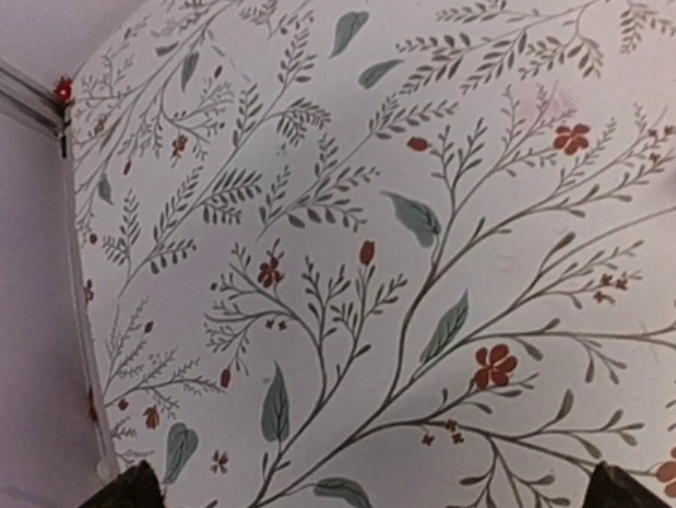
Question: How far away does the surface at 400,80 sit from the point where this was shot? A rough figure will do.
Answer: 22 cm

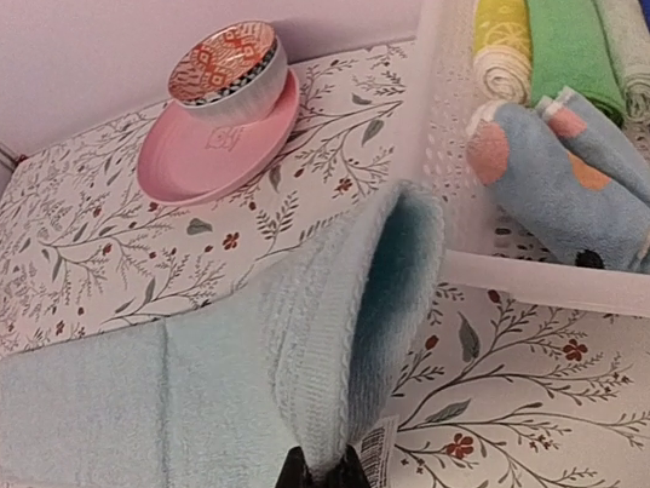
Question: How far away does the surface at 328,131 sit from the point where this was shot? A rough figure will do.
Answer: 37 cm

